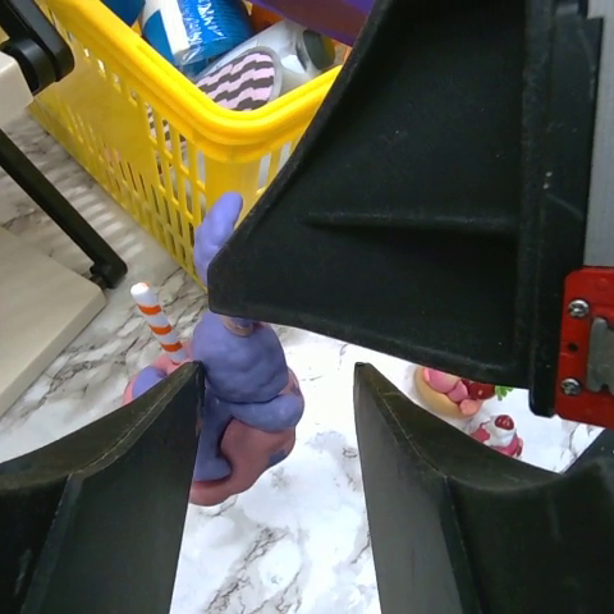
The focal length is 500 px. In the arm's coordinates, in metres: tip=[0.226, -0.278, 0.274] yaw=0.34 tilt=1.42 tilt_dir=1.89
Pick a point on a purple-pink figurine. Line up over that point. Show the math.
Purple-pink figurine: pixel (253, 402)
Where the gripper would land: (277, 376)
Gap right in the picture ≈ -0.005 m
Gap up in the picture ≈ -0.003 m
Picture right, in the arm's axes = (cos(yaw), sin(yaw)) = (cos(0.34), sin(0.34)) = (0.943, 0.333)
Picture up, in the arm's axes = (-sin(yaw), cos(yaw)) = (-0.333, 0.943)
Move = gap right × picture right + gap up × picture up = -0.005 × (0.943, 0.333) + (-0.003) × (-0.333, 0.943) = (-0.004, -0.004) m
New position = tip + move = (0.226, -0.278) + (-0.004, -0.004) = (0.222, -0.282) m
Distance to move = √((-0.004)² + (-0.004)²) = 0.006 m
Lined up before moving (within 0.02 m)? 0.006 < 0.02, so yes
